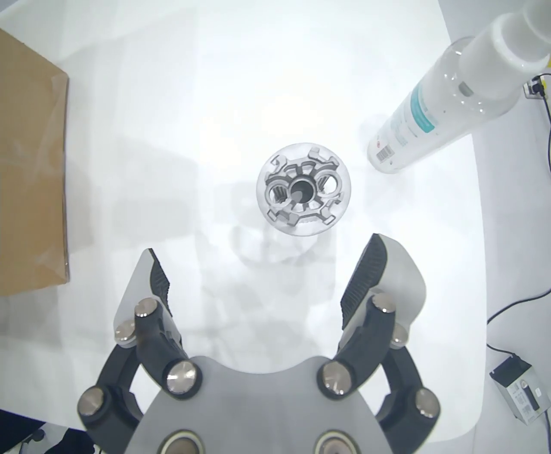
> whats closer to the camera the spot at <407, 73> or the spot at <52, 176>
the spot at <407, 73>
> How far is the spot at <191, 198> away from the spot at <278, 78>?
14.1 centimeters
> how far apart the spot at <379, 70> and the spot at <52, 176>
33.8 centimeters
> How far is it from the spot at <109, 169> over to the spot at <245, 32>?
19.4 centimeters
